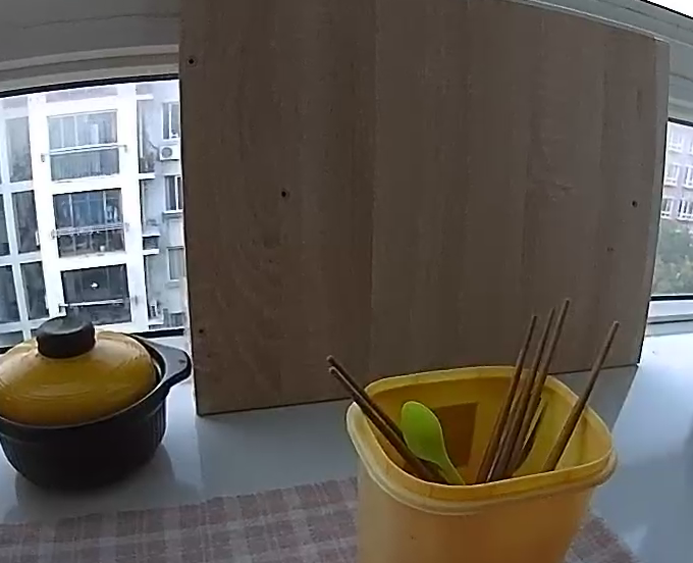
What is the depth value of the green spoon at 428,440? (in inches) Digits only.
=> 13.6
How far apart are the spot at 580,18 and the utensil bin at 476,509 in real space, point to point? (in inches) Digits only.
=> 21.8
If I'm looking through this camera, how far away is the spot at 143,78? (in inches) Digits only.
=> 22.5
Between the green spoon at 428,440 and the yellow-lidded black pot at 78,399, what's the distance? (in inches) Digits only.
=> 10.5
